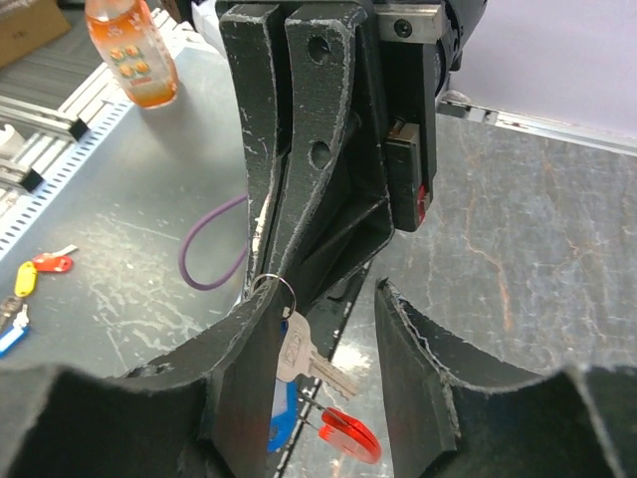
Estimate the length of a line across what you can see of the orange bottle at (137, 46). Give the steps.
Physical size: about 8.7 cm
Endpoints: (105, 62), (161, 36)
Apparent size = sqrt((161 - 105)^2 + (62 - 36)^2) = 62 px
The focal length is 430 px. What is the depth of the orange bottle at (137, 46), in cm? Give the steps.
Depth = focal length * physical size / apparent size = 430 * 8.7 / 62 = 60.3 cm
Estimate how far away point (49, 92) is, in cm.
202.0
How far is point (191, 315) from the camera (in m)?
0.505
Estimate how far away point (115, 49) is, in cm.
58.8
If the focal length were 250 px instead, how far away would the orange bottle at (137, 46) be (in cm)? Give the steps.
Depth = focal length * physical size / apparent size = 250 * 8.7 / 62 = 35.1 cm
